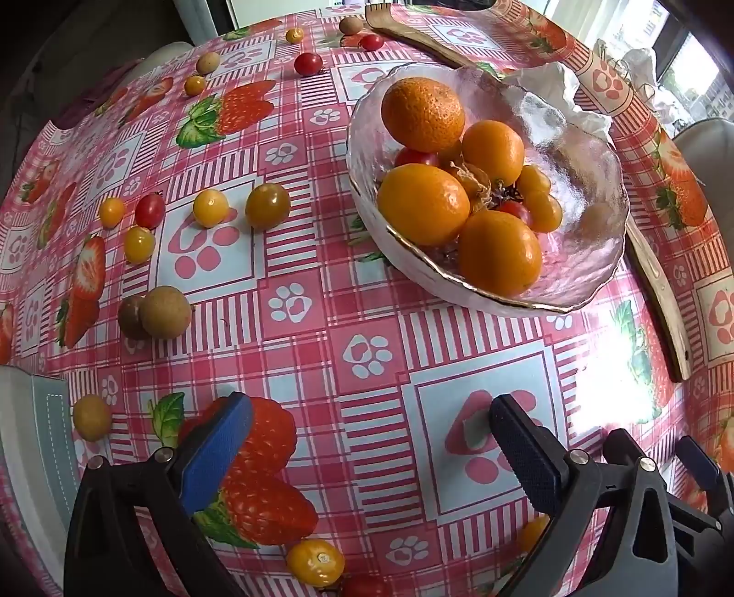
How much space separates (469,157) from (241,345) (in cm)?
13.6

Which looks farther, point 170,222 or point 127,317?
point 170,222

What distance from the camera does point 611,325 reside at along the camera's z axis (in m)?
0.118

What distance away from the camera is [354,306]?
0.122m

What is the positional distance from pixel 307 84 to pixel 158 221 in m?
0.150

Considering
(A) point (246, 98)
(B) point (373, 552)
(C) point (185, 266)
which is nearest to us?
(B) point (373, 552)

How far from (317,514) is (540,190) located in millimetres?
187

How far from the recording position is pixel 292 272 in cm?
12.6

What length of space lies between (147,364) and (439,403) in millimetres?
148

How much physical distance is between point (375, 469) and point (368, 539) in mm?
37

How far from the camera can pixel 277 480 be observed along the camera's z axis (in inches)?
4.11

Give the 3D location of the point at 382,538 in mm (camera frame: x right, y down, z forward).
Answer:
(6, 101, 97)

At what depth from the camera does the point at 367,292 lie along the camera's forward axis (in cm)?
12.3

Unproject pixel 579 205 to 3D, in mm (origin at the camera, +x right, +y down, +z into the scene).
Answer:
(115, -59, 116)

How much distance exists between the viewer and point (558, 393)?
11.1cm

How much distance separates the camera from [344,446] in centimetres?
10.8

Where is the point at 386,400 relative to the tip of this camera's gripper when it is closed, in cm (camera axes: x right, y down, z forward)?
(0.7, 0.1, -1.8)

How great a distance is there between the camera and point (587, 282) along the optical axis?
0.272 feet

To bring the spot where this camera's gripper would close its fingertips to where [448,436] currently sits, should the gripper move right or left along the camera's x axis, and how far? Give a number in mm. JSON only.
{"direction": "right", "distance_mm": 34}

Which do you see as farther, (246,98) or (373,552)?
(246,98)

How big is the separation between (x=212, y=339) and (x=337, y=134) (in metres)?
0.136

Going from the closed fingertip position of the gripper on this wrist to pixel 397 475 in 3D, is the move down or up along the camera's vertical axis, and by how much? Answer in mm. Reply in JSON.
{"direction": "down", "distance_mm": 33}

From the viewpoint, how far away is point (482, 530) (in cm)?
9.7

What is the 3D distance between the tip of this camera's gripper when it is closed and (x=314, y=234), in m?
0.077

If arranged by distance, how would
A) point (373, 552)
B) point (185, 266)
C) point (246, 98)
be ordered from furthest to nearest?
point (246, 98), point (185, 266), point (373, 552)

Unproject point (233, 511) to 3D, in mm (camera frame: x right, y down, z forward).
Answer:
(-65, 94, 99)
